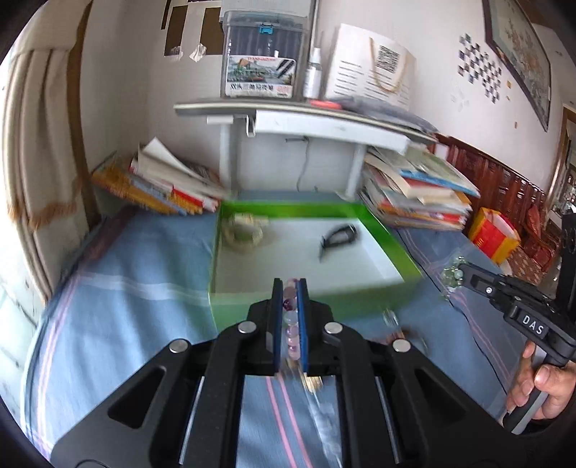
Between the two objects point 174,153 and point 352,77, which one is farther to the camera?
point 174,153

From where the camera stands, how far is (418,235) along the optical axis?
46.6cm

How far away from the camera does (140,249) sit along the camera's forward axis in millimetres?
334

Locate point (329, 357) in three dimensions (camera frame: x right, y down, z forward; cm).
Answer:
(1.4, 4.4, 6.5)

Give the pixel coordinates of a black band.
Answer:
[338, 236]

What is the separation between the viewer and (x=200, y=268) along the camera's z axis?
1.078 ft

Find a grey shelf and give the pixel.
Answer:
[306,115]

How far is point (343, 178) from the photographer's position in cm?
63.5

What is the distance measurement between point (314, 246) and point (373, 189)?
25.4cm

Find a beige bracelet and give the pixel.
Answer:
[245,230]

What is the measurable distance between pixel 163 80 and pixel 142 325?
0.520 m

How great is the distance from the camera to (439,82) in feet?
1.667

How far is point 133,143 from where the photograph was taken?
17.43 inches

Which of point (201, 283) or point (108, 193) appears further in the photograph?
point (108, 193)

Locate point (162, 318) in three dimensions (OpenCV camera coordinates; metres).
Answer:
(-0.163, 0.117, 0.239)

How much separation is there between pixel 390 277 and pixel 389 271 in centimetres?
1.0

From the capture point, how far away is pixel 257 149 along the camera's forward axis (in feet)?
1.805

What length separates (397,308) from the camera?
0.291 meters

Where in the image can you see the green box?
(250, 299)

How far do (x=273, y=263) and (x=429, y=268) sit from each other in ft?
1.035

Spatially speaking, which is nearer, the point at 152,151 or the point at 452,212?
the point at 152,151
